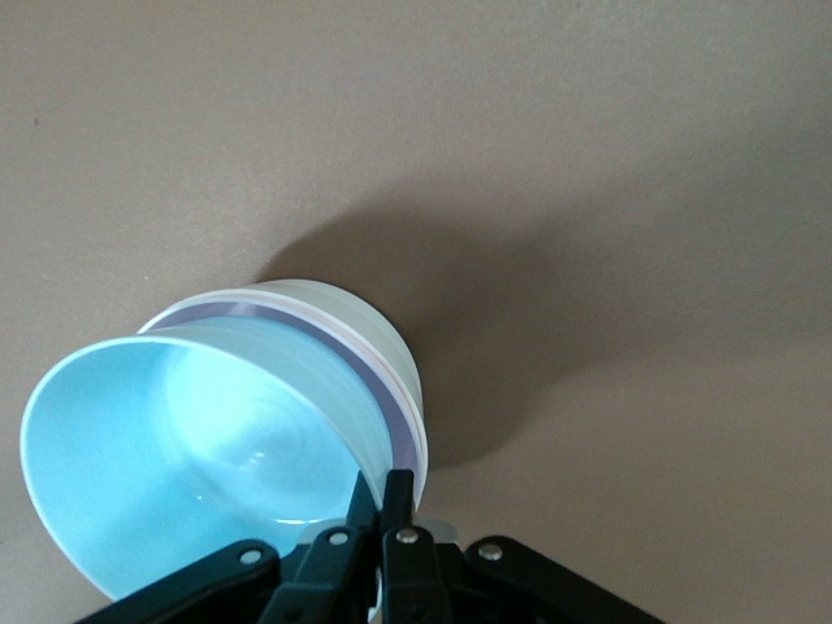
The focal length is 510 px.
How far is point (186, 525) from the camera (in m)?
0.164
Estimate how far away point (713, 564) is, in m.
0.220
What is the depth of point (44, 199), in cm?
21.2
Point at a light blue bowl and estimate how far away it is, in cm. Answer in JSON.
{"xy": [183, 441], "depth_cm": 17.3}
